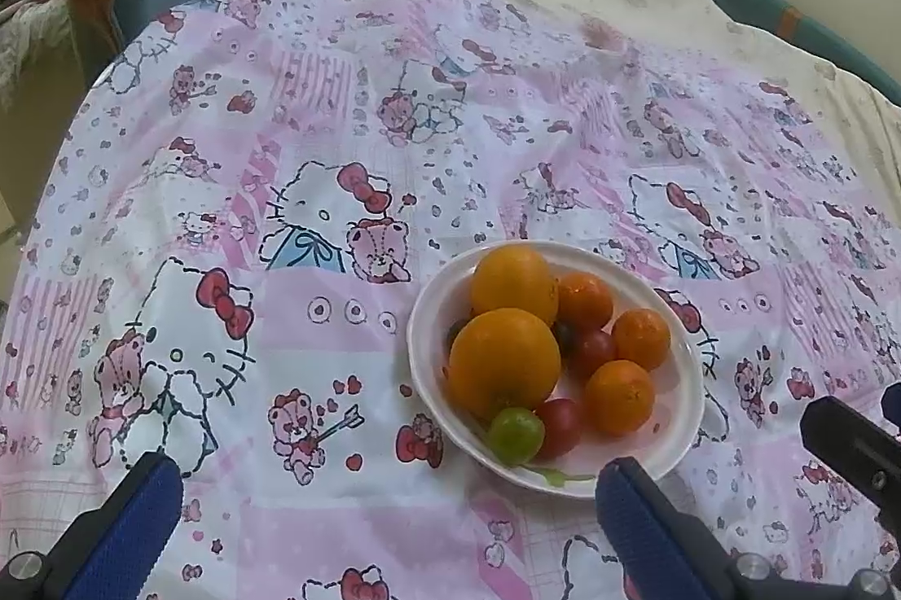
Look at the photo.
The breadth of the green tomato at pixel (517, 432) is about 29 mm.
The real-world distance between the green tomato at pixel (517, 432) and the white plate at pixel (667, 435) is approximately 109 mm.
